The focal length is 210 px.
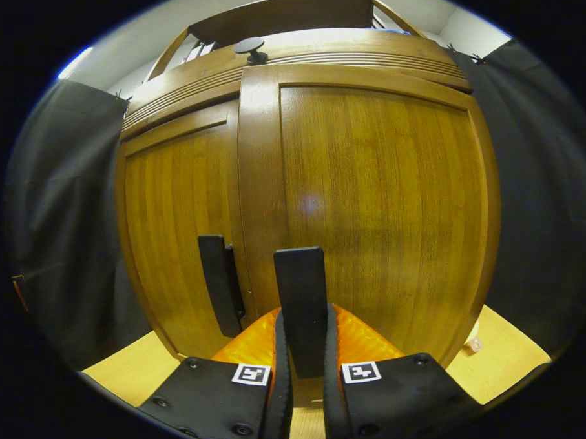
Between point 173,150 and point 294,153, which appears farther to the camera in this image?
point 173,150

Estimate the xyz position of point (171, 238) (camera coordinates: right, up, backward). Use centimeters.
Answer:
(-17.4, -3.0, -25.9)

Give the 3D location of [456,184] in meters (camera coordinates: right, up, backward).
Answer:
(0.178, 0.044, -0.172)

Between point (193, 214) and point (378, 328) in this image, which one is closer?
point (378, 328)

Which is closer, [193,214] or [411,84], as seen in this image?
[411,84]

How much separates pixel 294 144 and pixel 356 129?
0.063 m

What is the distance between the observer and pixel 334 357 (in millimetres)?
75

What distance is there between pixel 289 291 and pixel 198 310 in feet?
0.789

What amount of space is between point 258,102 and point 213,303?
256 millimetres

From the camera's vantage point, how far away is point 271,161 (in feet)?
0.558

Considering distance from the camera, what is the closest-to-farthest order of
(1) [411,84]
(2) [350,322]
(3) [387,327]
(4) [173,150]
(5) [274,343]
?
1. (5) [274,343]
2. (2) [350,322]
3. (1) [411,84]
4. (3) [387,327]
5. (4) [173,150]

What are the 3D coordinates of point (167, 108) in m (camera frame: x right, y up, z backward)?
(-0.194, 0.190, -0.229)

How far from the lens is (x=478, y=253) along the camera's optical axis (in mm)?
176

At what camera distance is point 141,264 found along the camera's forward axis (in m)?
0.277

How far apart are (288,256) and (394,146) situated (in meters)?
0.154

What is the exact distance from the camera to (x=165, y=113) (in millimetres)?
229

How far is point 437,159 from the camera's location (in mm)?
171

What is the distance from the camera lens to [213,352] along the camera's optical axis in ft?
0.981

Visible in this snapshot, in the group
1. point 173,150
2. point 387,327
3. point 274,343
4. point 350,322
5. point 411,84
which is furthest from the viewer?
point 173,150

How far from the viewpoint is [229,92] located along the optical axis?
211mm

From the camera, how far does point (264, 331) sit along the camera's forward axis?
0.107m

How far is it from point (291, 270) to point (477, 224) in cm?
22.6

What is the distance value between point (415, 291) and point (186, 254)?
0.296 meters
